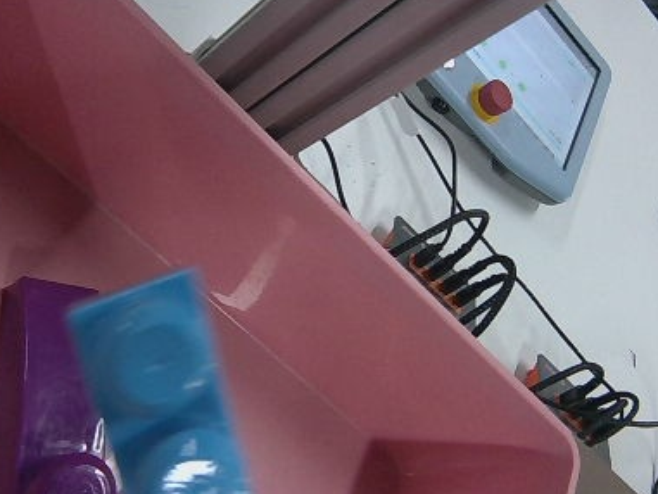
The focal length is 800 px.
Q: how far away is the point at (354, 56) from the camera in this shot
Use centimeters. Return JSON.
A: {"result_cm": 32.1}
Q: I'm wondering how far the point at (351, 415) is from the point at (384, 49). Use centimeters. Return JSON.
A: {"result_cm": 18.2}
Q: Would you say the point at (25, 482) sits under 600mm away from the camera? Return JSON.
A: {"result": true}
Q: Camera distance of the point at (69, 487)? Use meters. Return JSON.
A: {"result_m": 0.251}
